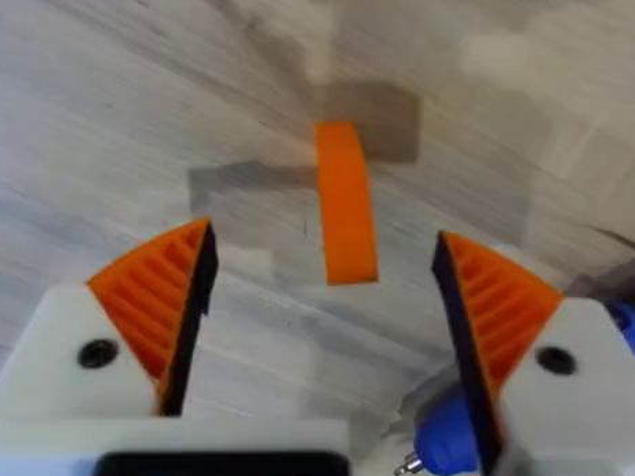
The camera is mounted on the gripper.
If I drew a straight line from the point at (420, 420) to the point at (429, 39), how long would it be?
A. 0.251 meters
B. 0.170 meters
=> A
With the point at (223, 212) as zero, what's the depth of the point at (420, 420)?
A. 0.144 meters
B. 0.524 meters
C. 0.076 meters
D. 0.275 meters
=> C
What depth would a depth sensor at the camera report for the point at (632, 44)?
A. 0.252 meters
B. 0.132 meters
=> A
